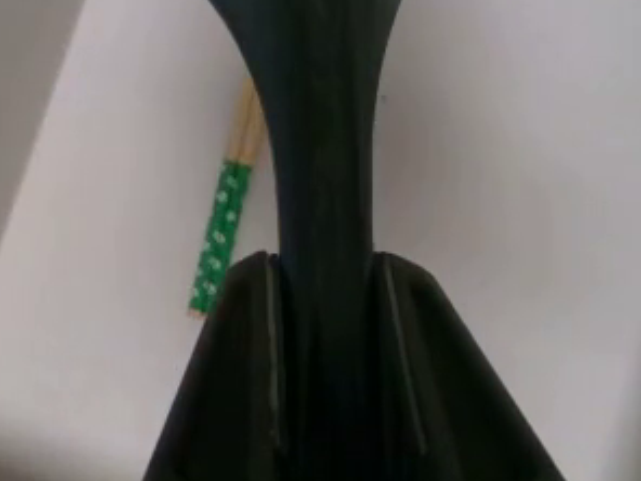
Euclidean the chopsticks at [219, 241]–the drawer at [561, 230]: 164 mm
the point at [107, 111] camera distance: 352 mm
the point at [518, 29] camera depth: 356 mm
